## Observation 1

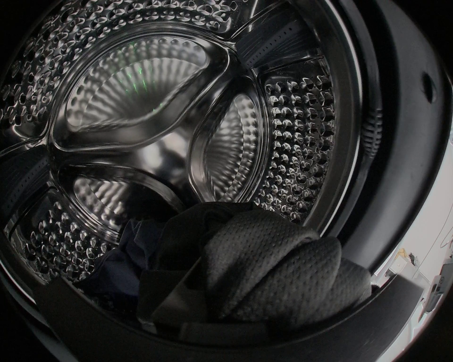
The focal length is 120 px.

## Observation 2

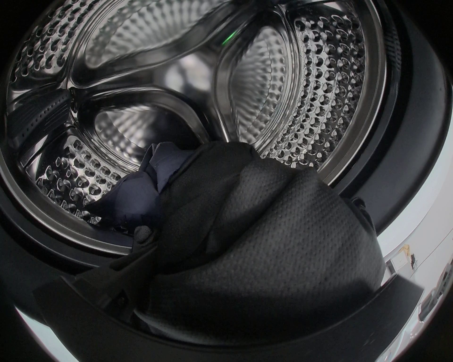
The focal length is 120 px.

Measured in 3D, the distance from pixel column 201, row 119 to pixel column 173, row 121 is 5.3 cm.
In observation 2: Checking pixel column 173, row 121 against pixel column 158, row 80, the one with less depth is pixel column 158, row 80.
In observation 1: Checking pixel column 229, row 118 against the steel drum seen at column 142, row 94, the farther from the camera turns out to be pixel column 229, row 118.
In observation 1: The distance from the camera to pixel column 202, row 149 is 21.7 cm.
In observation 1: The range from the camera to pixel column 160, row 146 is 18.2 cm.
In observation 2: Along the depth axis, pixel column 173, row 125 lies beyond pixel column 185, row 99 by 3.1 cm.
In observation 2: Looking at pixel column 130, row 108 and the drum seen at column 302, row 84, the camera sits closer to pixel column 130, row 108.
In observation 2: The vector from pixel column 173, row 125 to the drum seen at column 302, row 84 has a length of 30.3 cm.
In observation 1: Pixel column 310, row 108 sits 17.8 cm from the camera.
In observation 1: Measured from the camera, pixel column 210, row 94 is 19.2 cm away.
